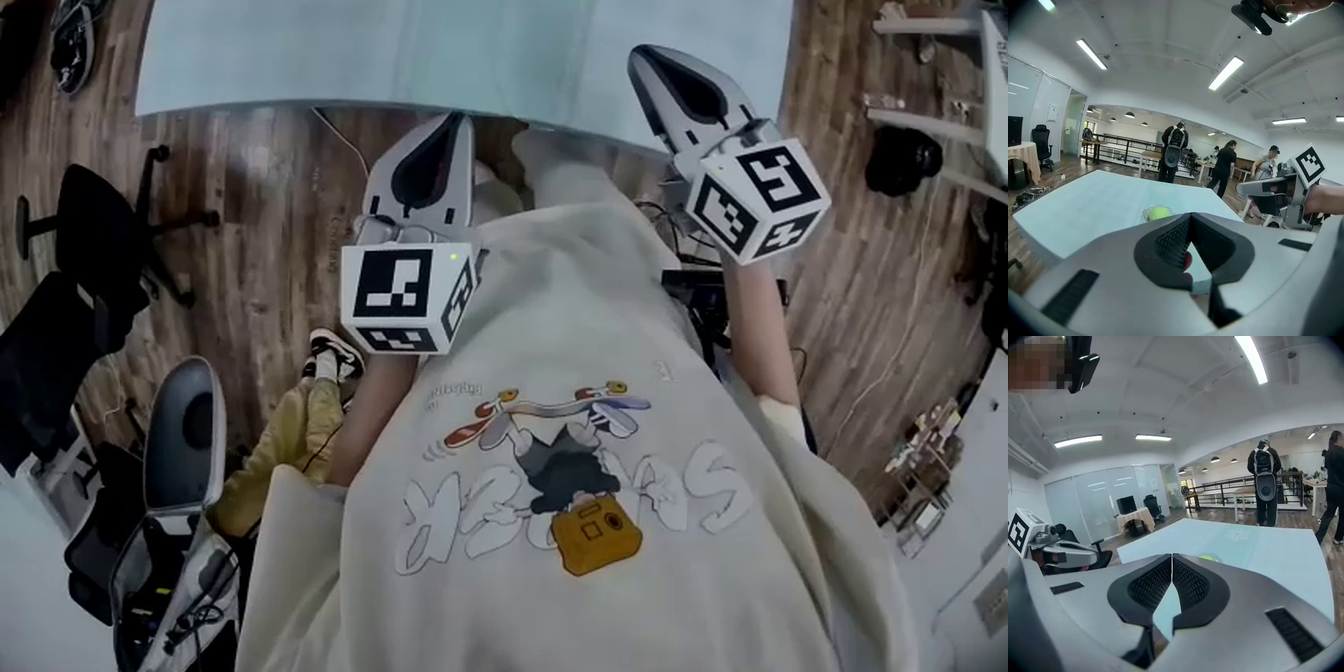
nearer of the spot at pixel [1097, 144] and the spot at pixel [1158, 212]	the spot at pixel [1158, 212]
lens-to-spot at pixel [1243, 100] distance	260 cm
depth at the spot at pixel [1108, 222]	36 cm
depth order the spot at pixel [1105, 223] vs the spot at pixel [1213, 210] - farther	the spot at pixel [1213, 210]
